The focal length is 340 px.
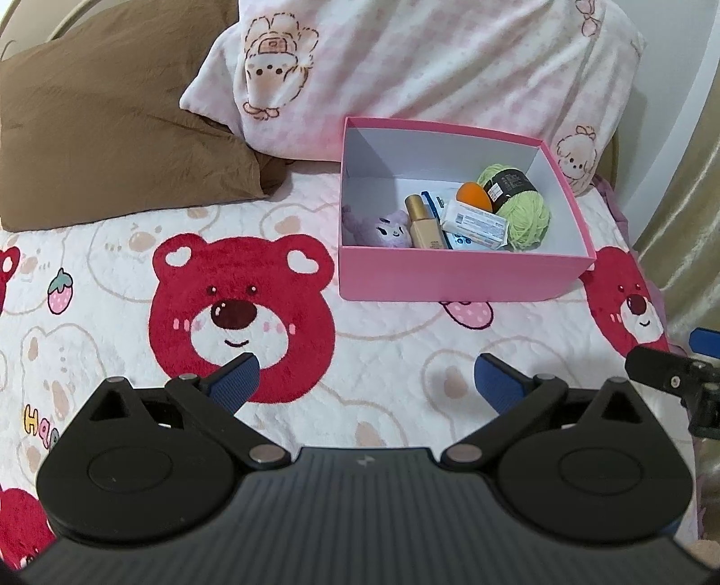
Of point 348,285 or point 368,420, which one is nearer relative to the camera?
point 368,420

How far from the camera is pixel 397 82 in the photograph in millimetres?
361

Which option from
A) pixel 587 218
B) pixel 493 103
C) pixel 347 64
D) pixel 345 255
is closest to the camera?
pixel 345 255

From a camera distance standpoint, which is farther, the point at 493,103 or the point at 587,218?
the point at 587,218

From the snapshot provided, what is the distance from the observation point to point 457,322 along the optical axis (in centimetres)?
37.8

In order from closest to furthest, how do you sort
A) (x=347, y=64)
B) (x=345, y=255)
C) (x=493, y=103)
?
(x=345, y=255) → (x=347, y=64) → (x=493, y=103)

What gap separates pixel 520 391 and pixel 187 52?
1.544 feet

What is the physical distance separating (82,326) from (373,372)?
1.271ft

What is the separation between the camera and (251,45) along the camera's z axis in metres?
0.291

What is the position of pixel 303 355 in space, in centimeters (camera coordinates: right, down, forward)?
(-6.3, 6.5, 34.9)

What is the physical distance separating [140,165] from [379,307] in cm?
37.9

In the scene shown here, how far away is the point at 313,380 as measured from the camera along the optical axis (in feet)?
1.103

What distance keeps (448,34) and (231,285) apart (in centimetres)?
41.5

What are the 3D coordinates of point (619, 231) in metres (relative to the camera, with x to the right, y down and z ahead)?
(0.472, -0.115, 0.477)

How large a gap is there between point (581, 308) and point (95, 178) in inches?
28.37

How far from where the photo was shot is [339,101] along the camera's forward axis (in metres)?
0.365

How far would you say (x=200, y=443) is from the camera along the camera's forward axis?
0.202 feet

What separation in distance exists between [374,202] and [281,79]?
207 mm

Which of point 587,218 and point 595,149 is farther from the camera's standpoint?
point 587,218

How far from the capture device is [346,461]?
61mm

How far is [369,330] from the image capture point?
1.210 ft

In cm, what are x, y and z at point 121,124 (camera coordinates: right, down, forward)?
(-32.9, -23.0, 32.6)

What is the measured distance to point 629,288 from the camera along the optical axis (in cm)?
40.7
